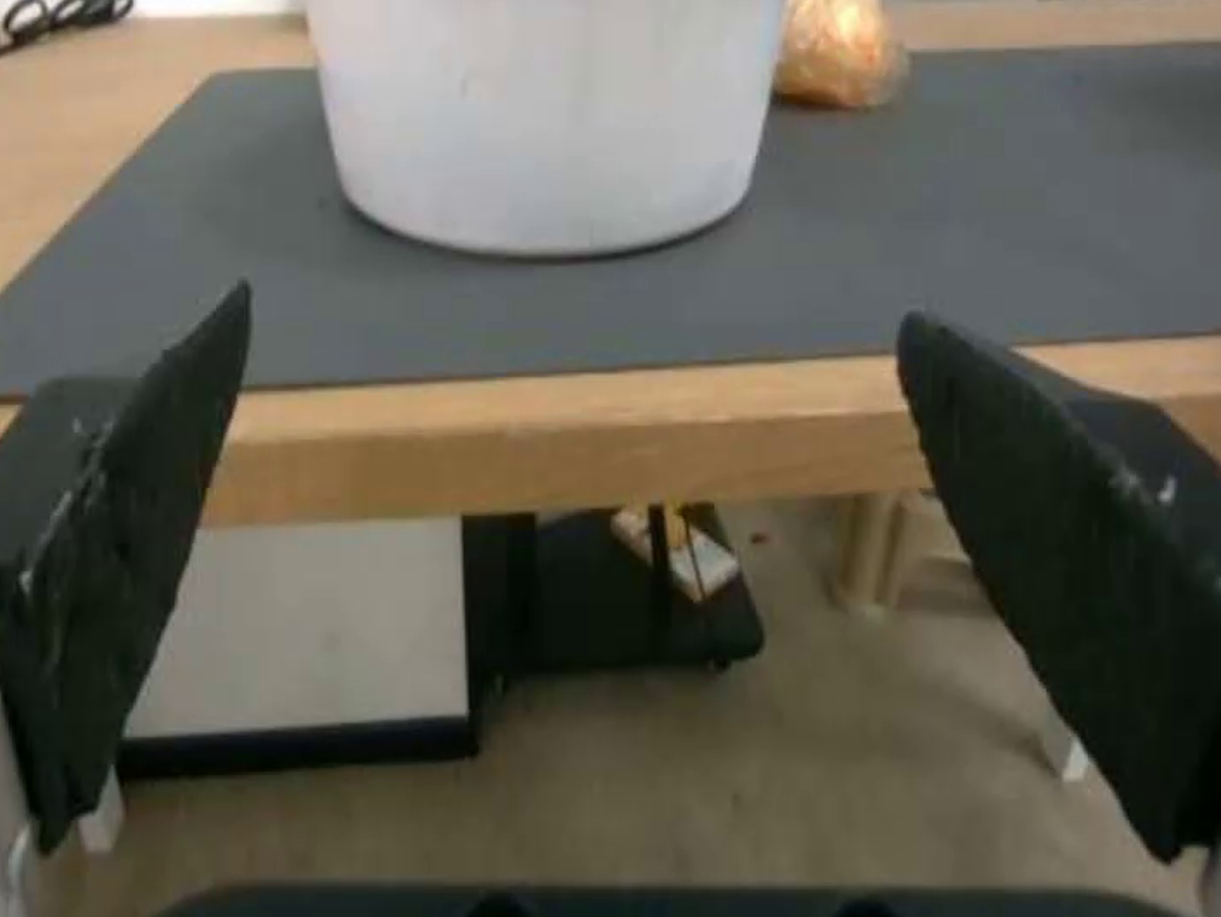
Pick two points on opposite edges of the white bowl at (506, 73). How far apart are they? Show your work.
Actual size ≈ 18.4 cm
Edge pixels: (320, 73), (770, 73)
Size in the image = 770 − 320 = 450 px
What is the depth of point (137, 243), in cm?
37.0
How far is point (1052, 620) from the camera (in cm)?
9.7
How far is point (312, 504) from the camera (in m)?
0.276
